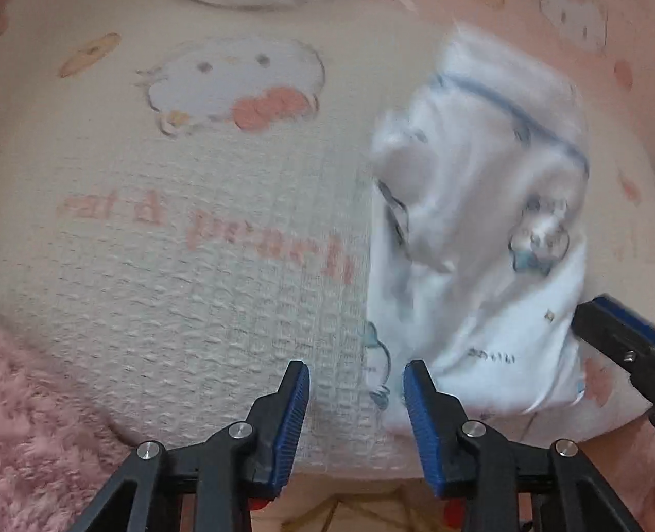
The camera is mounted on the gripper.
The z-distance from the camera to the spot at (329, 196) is 186 millimeters.
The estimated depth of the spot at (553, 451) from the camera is 59 millimeters.
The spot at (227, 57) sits 210 millimeters from the camera.
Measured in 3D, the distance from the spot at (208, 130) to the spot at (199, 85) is 50 millimeters.
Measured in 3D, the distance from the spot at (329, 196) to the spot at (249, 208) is 47 millimeters.
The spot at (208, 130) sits 186 millimeters from the camera.
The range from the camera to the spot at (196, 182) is 174 millimeters.
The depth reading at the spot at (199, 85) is 196 millimeters.
